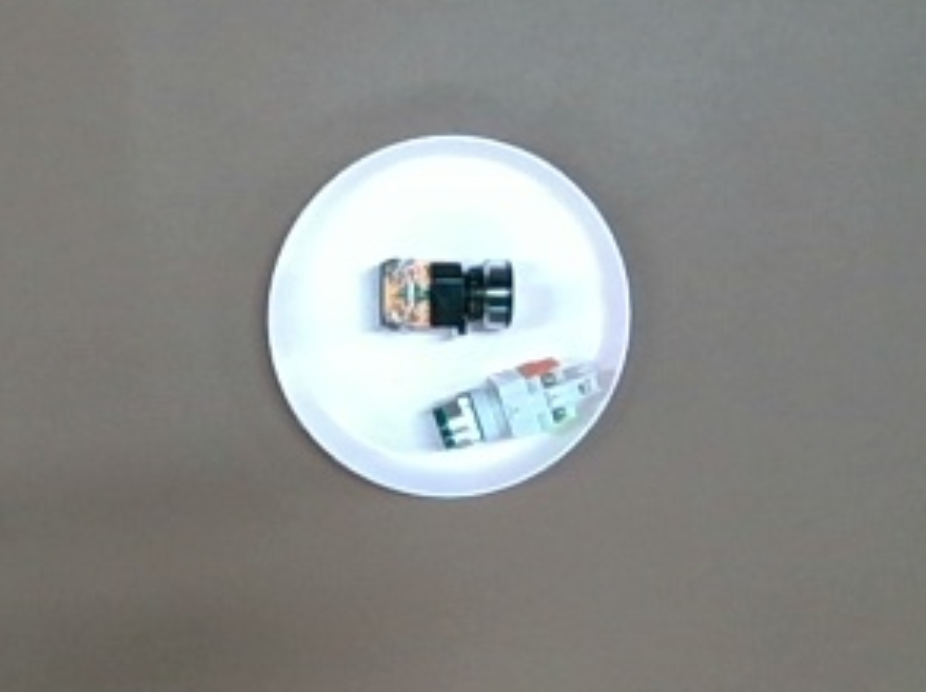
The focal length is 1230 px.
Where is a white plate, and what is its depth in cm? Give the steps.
Pixel: (434, 197)
Edge pixels: (270, 315), (630, 315)
Apparent span = 630 - 270 = 360 px
Physical span ~ 18.5 cm
Depth = focal length * physical span / apparent span = 1230 * 18.5 / 360 = 63.2 cm
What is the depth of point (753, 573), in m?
0.656
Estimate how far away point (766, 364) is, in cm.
64.1
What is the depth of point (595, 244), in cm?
62.6
